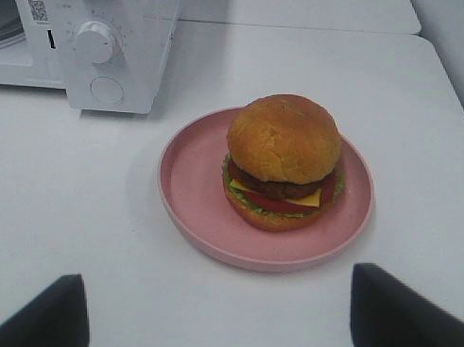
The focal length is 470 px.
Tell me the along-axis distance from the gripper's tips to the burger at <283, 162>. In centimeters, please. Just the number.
27

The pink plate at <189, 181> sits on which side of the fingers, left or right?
left

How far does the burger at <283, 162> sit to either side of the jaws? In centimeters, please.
7 to the right

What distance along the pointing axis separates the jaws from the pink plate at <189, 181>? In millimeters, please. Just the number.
347

